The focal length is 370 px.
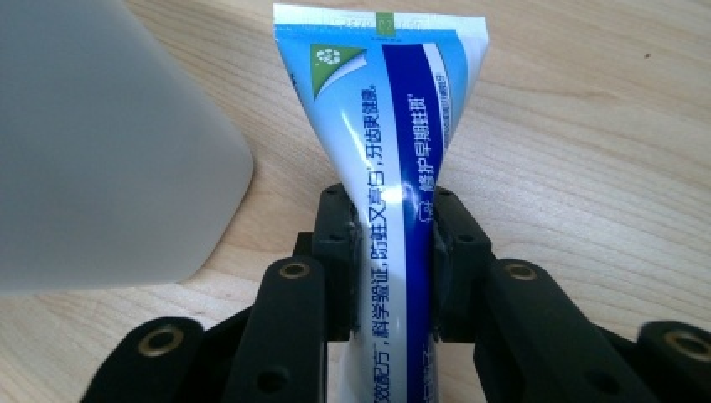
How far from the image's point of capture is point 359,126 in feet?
0.271

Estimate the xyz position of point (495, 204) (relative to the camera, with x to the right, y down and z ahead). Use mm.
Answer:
(54, 1, 141)

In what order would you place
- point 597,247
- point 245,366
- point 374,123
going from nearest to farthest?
point 245,366, point 374,123, point 597,247

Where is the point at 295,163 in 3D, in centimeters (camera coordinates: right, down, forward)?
(-2.5, -1.6, 15.2)

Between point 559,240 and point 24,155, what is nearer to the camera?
point 24,155

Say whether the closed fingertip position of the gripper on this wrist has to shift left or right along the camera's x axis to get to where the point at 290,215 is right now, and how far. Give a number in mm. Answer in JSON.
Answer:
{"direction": "left", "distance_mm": 35}

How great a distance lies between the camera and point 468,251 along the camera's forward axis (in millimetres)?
75

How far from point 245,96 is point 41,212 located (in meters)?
0.104

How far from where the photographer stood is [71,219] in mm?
77

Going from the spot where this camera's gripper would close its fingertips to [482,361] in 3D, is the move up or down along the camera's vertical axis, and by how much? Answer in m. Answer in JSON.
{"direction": "down", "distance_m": 0.026}

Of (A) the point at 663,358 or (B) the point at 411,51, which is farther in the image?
(B) the point at 411,51

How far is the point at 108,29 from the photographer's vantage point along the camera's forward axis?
0.068 metres

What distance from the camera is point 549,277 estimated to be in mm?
71

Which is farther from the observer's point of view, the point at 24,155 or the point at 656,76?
the point at 656,76

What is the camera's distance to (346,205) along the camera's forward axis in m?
0.094

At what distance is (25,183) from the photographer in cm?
6.4

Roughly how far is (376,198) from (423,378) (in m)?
0.042

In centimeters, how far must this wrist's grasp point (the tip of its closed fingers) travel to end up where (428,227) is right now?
3.0

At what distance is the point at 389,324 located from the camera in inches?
3.25

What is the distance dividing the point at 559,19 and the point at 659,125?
0.059 m

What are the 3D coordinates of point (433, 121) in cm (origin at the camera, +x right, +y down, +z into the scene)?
(1.8, -1.8, 8.3)

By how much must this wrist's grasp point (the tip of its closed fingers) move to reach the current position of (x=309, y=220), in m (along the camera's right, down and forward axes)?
(-0.027, 0.001, 0.035)

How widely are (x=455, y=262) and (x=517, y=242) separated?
0.074 m

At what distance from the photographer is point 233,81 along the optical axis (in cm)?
16.3

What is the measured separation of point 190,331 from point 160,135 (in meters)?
0.052

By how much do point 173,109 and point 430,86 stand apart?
6.4cm

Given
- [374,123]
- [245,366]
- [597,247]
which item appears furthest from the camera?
[597,247]
